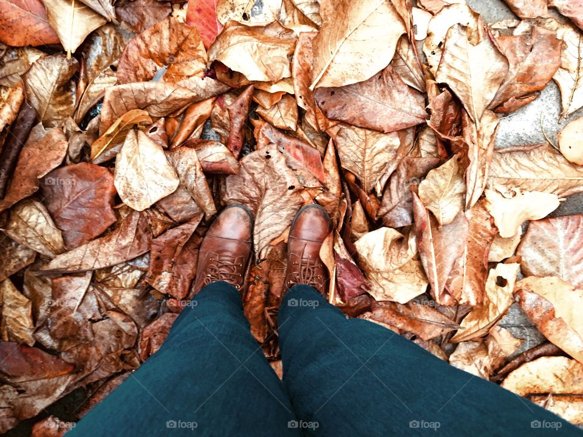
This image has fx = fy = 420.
gripper opening for the dried leaf @ 375,103 (inches) ... 4.4
max dimension of the pair of brown boots (inches) ... 10.9
the pale beige leaf @ 472,69 est. width (inches) ... 5.5
the curled dry leaf @ 265,194 span across (inches) ... 6.8
Distance (the pale beige leaf @ 472,69, the pair of brown boots @ 239,248) (inches) ... 24.0
